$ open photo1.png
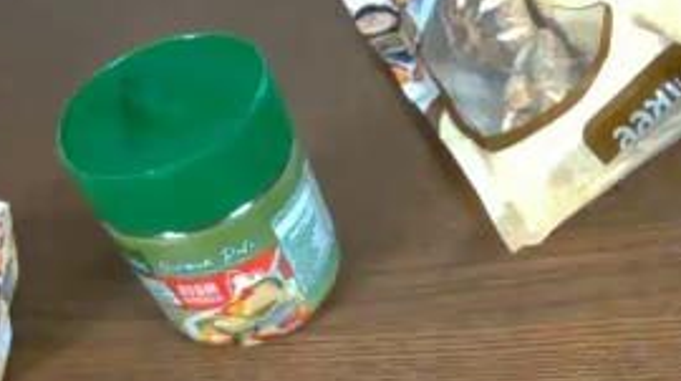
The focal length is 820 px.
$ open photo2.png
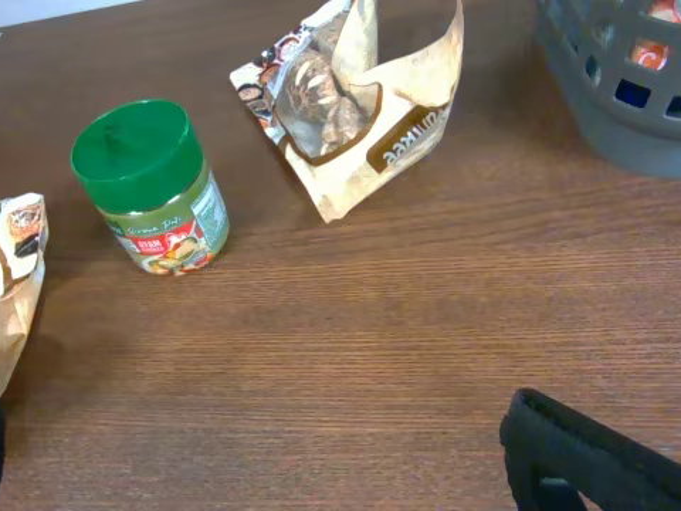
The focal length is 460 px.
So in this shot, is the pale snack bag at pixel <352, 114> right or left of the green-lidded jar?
Right
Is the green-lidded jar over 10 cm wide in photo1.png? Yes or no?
No
